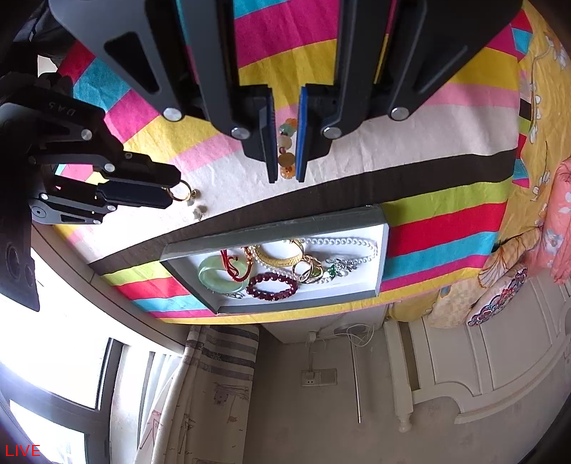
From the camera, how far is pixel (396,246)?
approx. 0.285 m

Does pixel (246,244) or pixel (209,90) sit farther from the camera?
pixel (246,244)

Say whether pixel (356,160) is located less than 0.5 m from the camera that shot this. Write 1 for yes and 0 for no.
1

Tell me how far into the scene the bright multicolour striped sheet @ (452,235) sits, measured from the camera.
approx. 0.267 m

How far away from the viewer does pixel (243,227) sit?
approx. 0.259 m

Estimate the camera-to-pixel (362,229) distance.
approx. 0.256 m

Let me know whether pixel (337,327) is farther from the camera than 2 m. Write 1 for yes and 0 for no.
0

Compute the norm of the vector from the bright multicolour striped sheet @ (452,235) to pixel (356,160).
approx. 0.214 m

